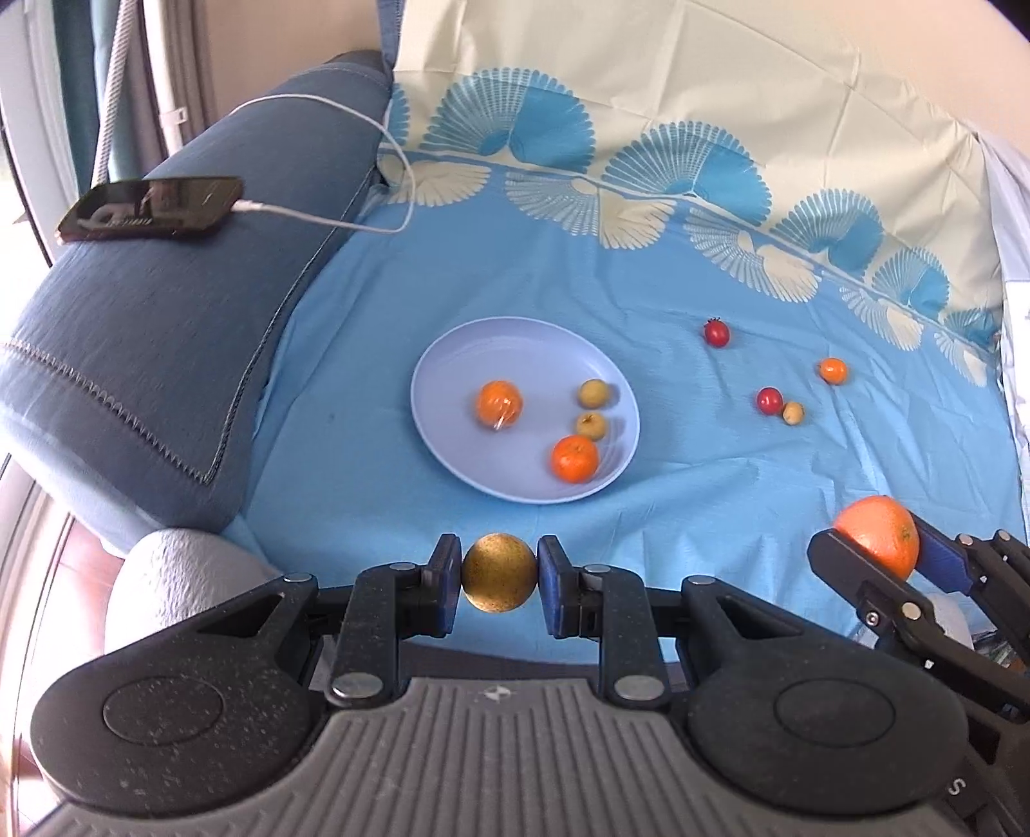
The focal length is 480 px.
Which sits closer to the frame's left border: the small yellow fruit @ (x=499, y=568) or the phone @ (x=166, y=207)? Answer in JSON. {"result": "the phone"}
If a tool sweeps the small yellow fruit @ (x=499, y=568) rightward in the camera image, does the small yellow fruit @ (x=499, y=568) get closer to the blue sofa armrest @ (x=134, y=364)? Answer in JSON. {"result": "no"}
